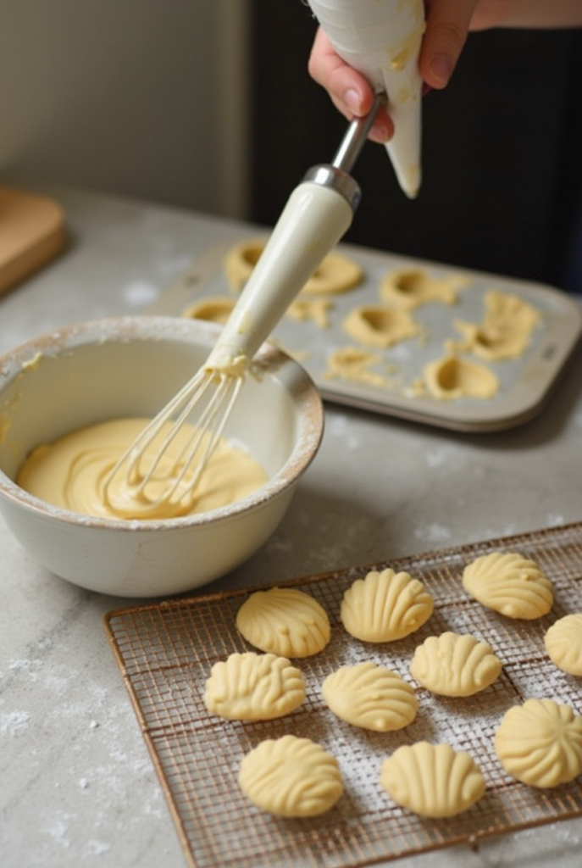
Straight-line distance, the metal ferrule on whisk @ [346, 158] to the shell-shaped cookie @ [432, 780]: 347 mm.
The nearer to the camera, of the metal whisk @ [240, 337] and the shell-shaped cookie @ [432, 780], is the shell-shaped cookie.
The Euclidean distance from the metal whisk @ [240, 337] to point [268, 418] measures 66 mm.
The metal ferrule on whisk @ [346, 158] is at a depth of 953 mm.
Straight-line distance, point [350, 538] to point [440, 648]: 131 mm.
